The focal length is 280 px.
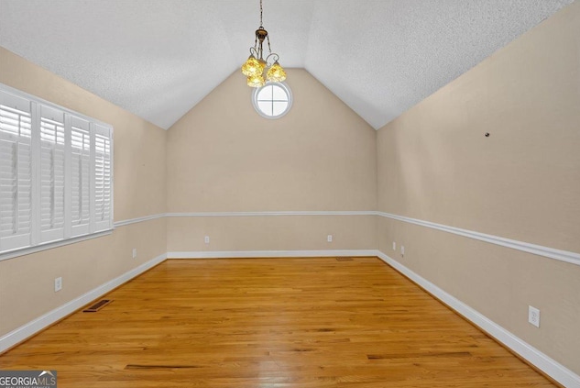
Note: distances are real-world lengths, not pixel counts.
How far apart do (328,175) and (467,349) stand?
3.41 m

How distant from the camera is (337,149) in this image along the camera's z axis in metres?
5.11

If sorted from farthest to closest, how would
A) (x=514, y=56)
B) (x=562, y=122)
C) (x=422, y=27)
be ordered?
(x=422, y=27), (x=514, y=56), (x=562, y=122)

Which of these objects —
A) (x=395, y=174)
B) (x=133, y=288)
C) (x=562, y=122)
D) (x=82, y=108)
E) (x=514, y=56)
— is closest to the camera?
(x=562, y=122)

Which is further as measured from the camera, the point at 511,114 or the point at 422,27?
the point at 422,27

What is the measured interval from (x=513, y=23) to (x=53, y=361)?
162 inches

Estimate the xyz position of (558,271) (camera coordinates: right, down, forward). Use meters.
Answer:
(1.70, 0.49, 1.75)

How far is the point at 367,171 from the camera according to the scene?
201 inches

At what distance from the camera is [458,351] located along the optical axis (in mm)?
2097

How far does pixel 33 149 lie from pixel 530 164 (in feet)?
12.8

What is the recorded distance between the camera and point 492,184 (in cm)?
231

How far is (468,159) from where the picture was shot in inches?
103

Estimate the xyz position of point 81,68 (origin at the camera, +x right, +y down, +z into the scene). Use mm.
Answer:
(-2065, -1241, 2755)

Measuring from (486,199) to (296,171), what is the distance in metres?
3.17

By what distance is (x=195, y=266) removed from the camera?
15.0 feet

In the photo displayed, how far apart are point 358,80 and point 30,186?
390 cm

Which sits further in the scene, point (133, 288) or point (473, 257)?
point (133, 288)

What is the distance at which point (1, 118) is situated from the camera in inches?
82.8

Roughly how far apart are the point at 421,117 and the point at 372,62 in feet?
3.02

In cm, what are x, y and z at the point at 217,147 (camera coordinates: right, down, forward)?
(-132, -85, 507)

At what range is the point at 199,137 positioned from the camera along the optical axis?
505 cm

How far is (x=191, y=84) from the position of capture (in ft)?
14.2

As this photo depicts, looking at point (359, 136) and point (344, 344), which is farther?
point (359, 136)
